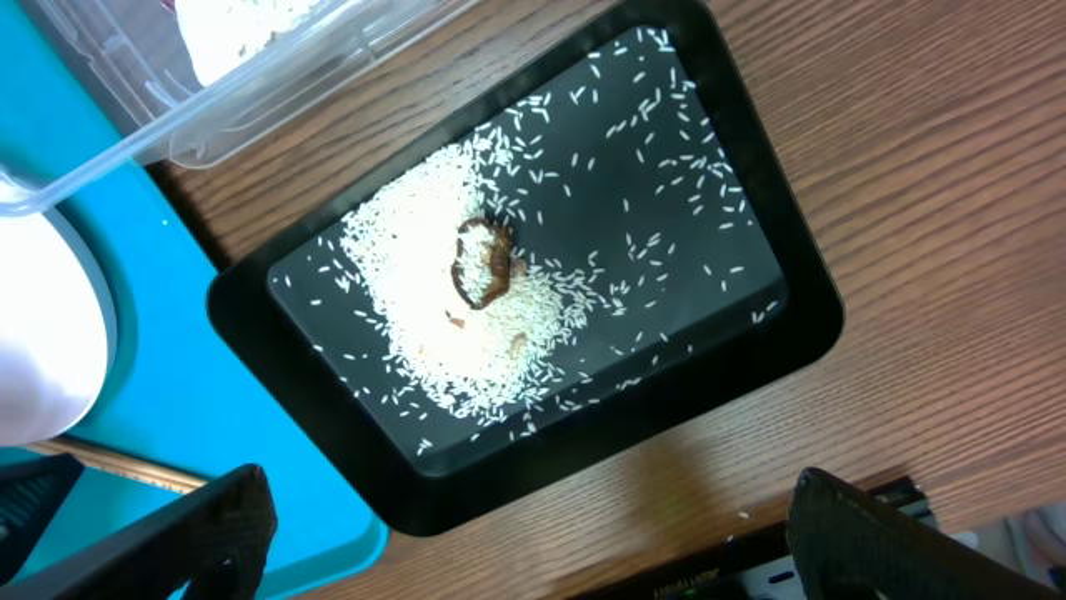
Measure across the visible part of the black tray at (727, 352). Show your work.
Actual span ~ 19.4 cm
Opposite edges: (441, 125), (596, 461)
Span in pixels = sqrt((596 - 441)**2 + (461 - 125)**2) = 370 px
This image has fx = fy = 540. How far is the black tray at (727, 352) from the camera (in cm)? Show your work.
Depth = focal length * actual span / span in pixels = 540 * 19.4 / 370 = 28.3 cm
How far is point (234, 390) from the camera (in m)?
0.331
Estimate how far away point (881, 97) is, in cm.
25.4
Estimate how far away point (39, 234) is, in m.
0.290
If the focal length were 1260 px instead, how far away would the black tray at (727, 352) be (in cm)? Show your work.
Depth = focal length * actual span / span in pixels = 1260 * 19.4 / 370 = 66.1 cm
